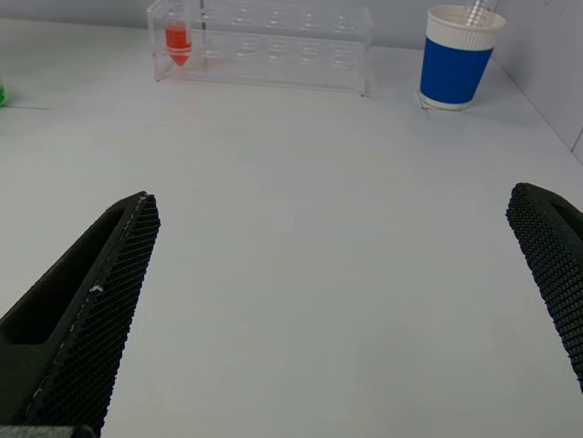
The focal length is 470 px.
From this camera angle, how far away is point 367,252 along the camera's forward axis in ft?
1.042

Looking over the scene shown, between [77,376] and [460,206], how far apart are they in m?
0.334

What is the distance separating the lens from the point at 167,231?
323 millimetres

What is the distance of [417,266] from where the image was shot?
1.017 ft

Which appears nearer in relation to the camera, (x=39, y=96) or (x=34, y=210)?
(x=34, y=210)

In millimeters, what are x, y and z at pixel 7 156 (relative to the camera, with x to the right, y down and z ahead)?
(-237, -52, 389)

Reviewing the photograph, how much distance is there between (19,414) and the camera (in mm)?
69

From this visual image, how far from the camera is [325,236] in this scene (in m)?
0.329

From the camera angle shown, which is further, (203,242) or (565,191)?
(565,191)

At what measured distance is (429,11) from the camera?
0.471 m

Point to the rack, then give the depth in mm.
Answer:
(262, 45), 619 mm

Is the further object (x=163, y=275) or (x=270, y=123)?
(x=270, y=123)

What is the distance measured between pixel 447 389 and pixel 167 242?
19.6cm

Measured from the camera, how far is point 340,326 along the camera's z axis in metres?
0.268

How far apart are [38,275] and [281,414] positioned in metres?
0.173

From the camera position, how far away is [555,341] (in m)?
0.266

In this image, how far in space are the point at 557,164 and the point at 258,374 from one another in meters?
0.348

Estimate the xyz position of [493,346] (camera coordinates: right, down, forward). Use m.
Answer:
(0.115, 0.072, 0.261)
